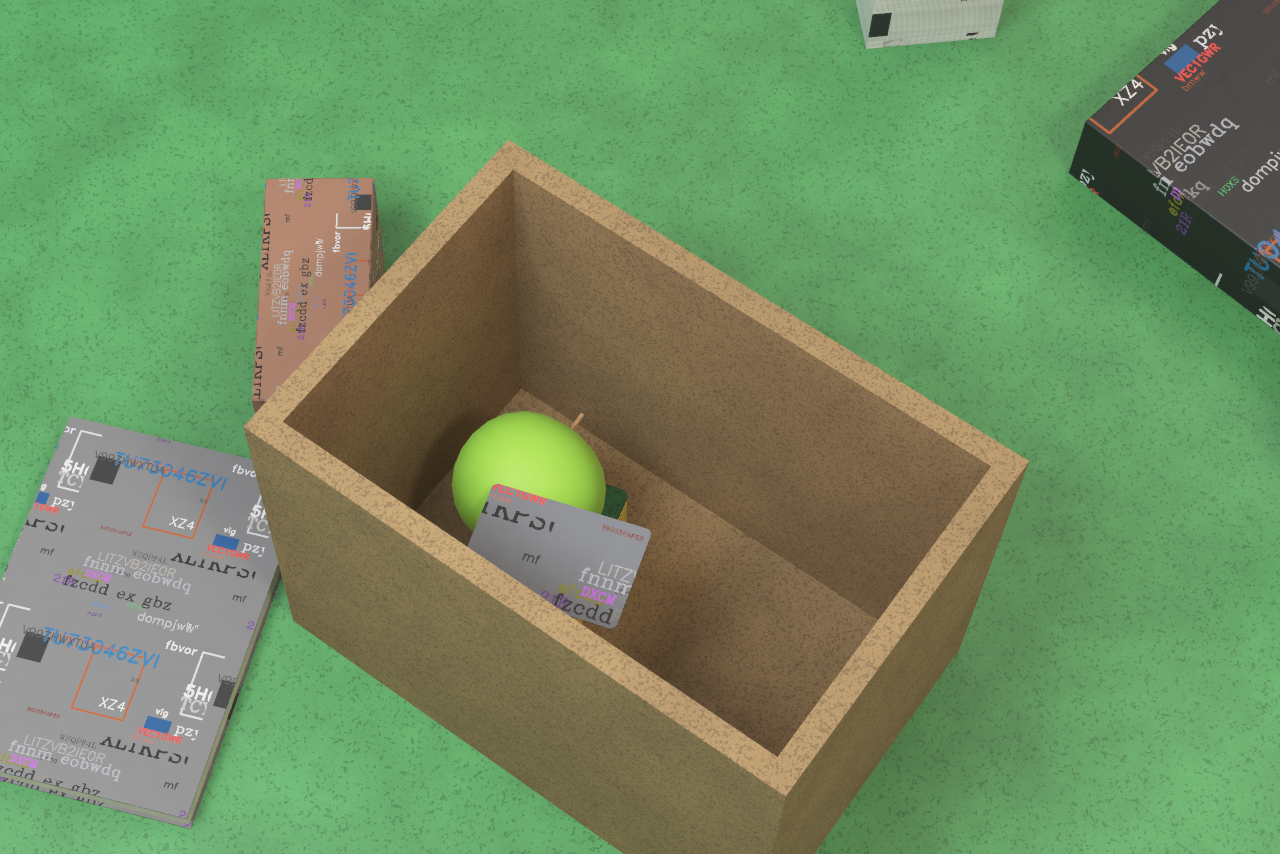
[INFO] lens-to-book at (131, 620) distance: 1.24 metres
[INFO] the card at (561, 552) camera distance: 1.16 metres
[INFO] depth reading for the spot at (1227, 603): 1.28 metres
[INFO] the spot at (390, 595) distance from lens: 1.12 metres
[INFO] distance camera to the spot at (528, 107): 1.43 metres
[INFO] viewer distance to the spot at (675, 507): 1.30 metres
